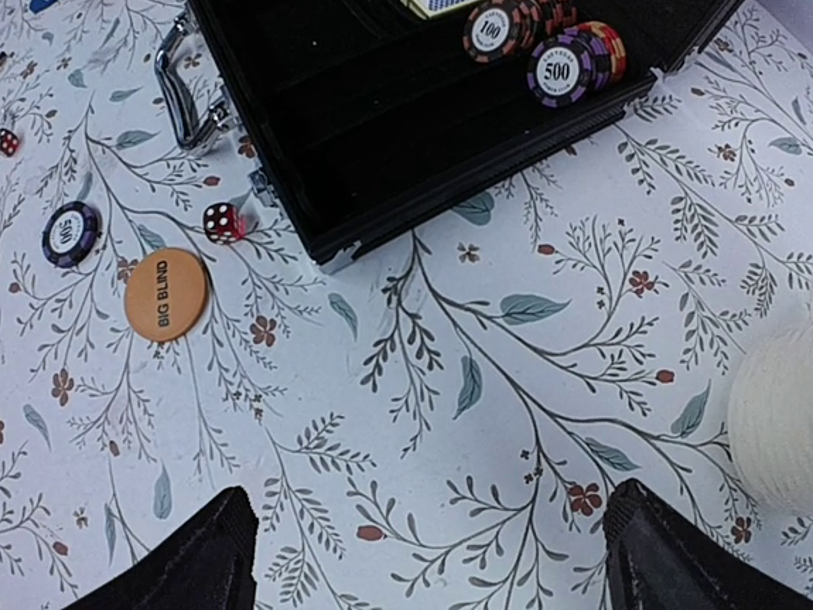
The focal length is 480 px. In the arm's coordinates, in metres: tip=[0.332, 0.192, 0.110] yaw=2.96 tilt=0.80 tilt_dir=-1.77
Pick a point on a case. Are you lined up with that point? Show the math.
Case: at (376, 128)
Going straight down, the gripper lands at: (427, 479)
Gap right in the image ≈ -0.021 m
Gap up in the image ≈ 0.161 m
Image right, in the arm's axes = (cos(yaw), sin(yaw)) = (cos(2.96), sin(2.96)) = (-0.984, 0.181)
Image up, in the arm's axes = (-sin(yaw), cos(yaw)) = (-0.181, -0.984)
Move = gap right × image right + gap up × image up = -0.021 × (-0.984, 0.181) + 0.161 × (-0.181, -0.984) = (-0.008, -0.162) m
Goal = tip + move = (0.332, 0.192) + (-0.008, -0.162) = (0.324, 0.030) m
Length of the move = √((-0.008)² + (-0.162)²) = 0.162 m
Lined up (within 0.02 m)? 0.162 ≥ 0.02, so no
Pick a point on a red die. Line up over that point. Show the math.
Red die: at (222, 224)
Going straight down, the gripper lands at: (427, 479)
Gap right in the image ≈ -0.096 m
Gap up in the image ≈ 0.114 m
Image right, in the arm's axes = (cos(yaw), sin(yaw)) = (cos(2.96), sin(2.96)) = (-0.984, 0.181)
Image up, in the arm's axes = (-sin(yaw), cos(yaw)) = (-0.181, -0.984)
Move = gap right × image right + gap up × image up = -0.096 × (-0.984, 0.181) + 0.114 × (-0.181, -0.984) = (0.074, -0.130) m
Goal = tip + move = (0.332, 0.192) + (0.074, -0.130) = (0.406, 0.062) m
Length of the move = √(0.074² + (-0.130)²) = 0.150 m
Lined up before the move (within 0.02 m)? 0.150 ≥ 0.02, so no
